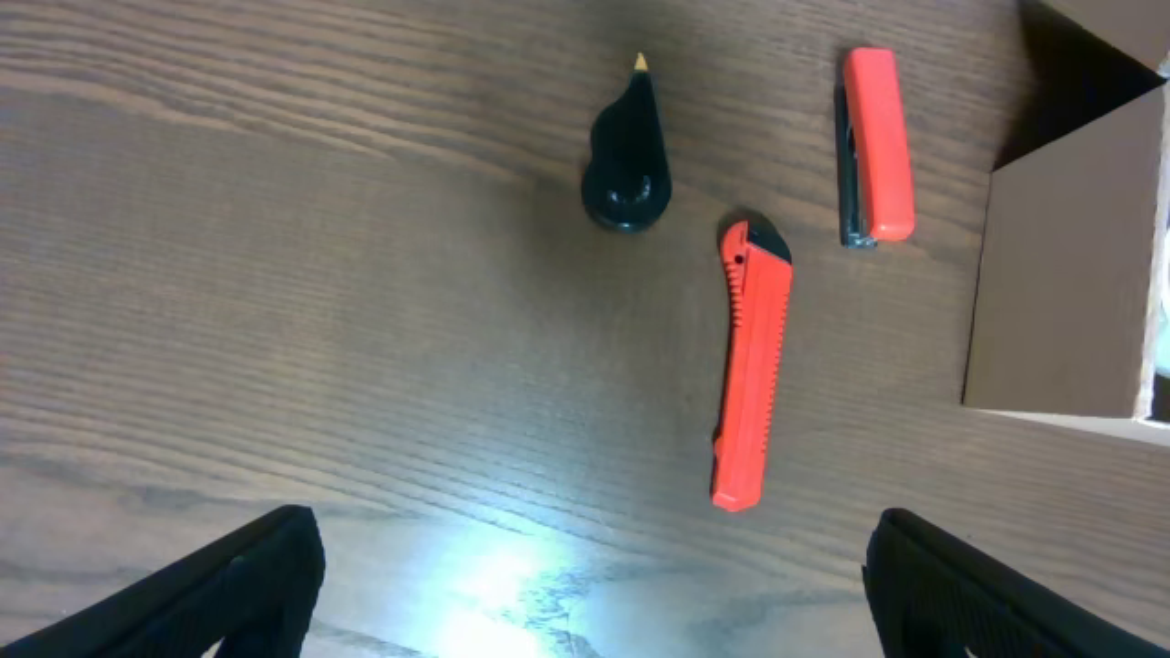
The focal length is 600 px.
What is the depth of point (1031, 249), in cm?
28.9
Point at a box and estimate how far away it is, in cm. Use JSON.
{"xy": [1070, 293], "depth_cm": 26.0}
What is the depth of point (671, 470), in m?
0.312
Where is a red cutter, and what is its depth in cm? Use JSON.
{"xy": [754, 249], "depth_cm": 30.6}
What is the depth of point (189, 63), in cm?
32.1
